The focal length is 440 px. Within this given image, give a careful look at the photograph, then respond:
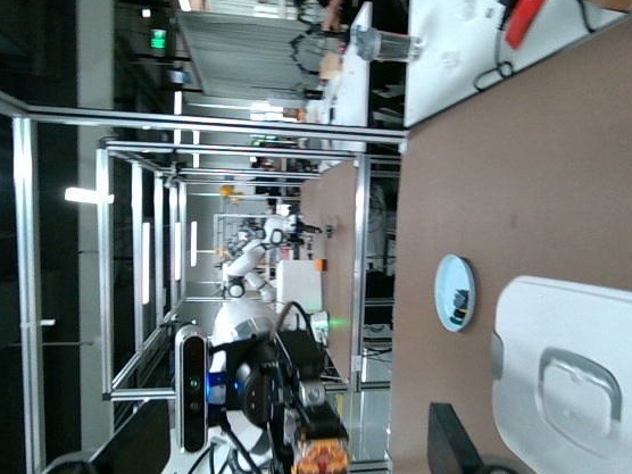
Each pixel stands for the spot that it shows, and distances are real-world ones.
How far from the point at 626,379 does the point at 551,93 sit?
1.755 ft

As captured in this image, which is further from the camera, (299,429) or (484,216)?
(484,216)

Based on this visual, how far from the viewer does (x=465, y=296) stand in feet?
3.285

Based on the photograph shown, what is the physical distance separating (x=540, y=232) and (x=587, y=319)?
0.354 metres

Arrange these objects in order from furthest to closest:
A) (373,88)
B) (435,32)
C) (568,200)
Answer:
(373,88) > (435,32) > (568,200)

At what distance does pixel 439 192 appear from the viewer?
3.962 ft

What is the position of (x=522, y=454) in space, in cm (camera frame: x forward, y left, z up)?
(54.3, -26.5, -27.9)

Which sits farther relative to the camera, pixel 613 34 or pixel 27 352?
pixel 27 352

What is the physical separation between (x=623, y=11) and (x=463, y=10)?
1.819 feet

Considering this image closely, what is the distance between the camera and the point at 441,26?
1218mm

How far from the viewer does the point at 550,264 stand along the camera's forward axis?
73.9 cm

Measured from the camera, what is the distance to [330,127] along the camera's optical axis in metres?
1.439

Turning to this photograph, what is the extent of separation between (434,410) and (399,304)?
139.9cm

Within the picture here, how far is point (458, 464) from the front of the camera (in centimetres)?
11.0

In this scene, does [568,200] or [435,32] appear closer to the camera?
[568,200]

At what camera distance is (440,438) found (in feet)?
0.413

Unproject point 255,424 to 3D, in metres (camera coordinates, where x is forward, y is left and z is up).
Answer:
(0.369, 0.051, -0.159)

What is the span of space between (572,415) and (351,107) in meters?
2.140

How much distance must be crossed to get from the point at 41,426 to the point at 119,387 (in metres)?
0.907

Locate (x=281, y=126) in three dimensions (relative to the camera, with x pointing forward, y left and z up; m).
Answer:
(1.425, 0.110, 0.352)

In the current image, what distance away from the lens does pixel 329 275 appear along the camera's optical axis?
291.1 centimetres

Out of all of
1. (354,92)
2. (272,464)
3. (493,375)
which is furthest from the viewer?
(354,92)

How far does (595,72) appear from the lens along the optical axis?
65.6cm
